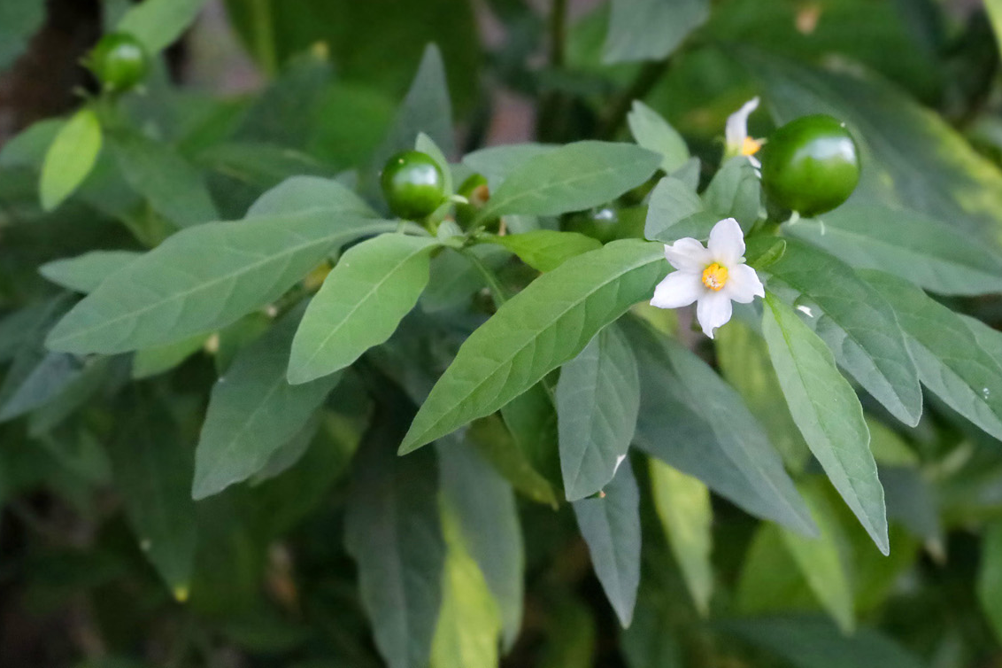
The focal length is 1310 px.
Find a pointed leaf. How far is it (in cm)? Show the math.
Location: (213, 273)
Edge pixels: (52, 347), (359, 203)
Apparent span = sqrt((359 - 52)^2 + (347 - 203)^2) = 339 px
Actual span ≈ 4.8 cm
Depth = focal length * actual span / apparent span = 1310 * 4.8 / 339 = 18.5 cm
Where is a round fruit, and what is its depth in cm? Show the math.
Location: (811, 165)
Edge pixels: (774, 201), (848, 130)
Apparent span = sqrt((848 - 774)^2 + (201 - 130)^2) = 103 px
Actual span ≈ 1.4 cm
Depth = focal length * actual span / apparent span = 1310 * 1.4 / 103 = 17.8 cm
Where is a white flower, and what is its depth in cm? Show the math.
Location: (709, 276)
Edge pixels: (663, 308), (743, 242)
Apparent span = sqrt((743 - 663)^2 + (308 - 242)^2) = 104 px
Actual span ≈ 1.3 cm
Depth = focal length * actual span / apparent span = 1310 * 1.3 / 104 = 16.4 cm
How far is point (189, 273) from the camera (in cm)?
18.3
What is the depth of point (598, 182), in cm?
18.4
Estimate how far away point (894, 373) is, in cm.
16.6
